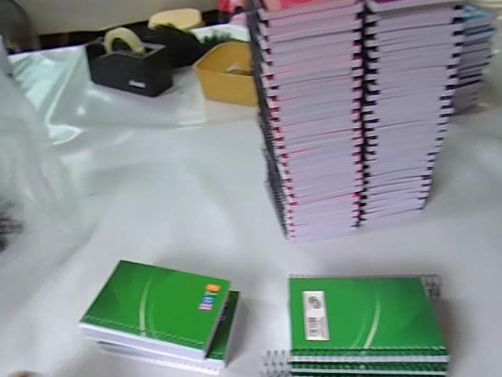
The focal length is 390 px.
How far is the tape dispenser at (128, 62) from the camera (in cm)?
89.0
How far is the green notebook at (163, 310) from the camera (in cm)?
39.9
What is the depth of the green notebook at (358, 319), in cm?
35.8
